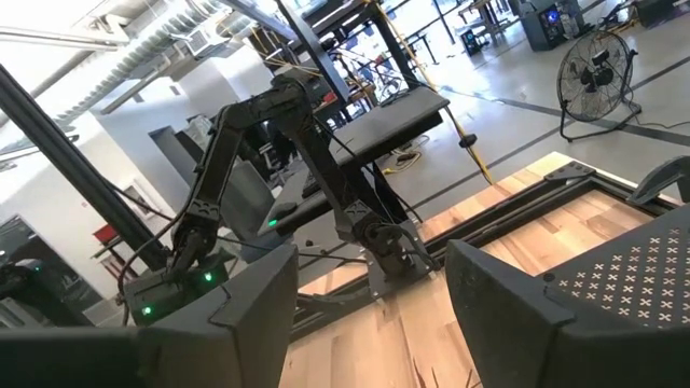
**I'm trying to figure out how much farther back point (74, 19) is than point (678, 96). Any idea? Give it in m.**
1.40

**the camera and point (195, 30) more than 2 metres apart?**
yes

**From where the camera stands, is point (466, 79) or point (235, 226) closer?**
point (235, 226)

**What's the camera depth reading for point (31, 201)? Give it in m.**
4.62

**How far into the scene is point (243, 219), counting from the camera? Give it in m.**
2.63

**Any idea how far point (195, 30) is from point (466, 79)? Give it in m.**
3.72

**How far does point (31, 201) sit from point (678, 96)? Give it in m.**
6.69

